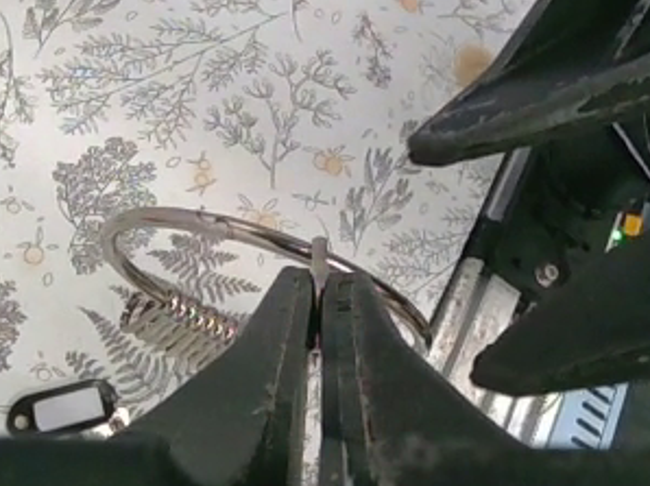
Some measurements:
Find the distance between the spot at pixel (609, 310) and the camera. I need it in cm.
17.3
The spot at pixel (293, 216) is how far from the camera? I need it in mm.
471
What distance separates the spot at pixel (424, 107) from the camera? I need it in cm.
53.1
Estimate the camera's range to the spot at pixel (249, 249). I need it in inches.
17.9
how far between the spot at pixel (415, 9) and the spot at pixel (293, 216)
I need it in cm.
18.0
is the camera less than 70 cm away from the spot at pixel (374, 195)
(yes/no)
Yes.
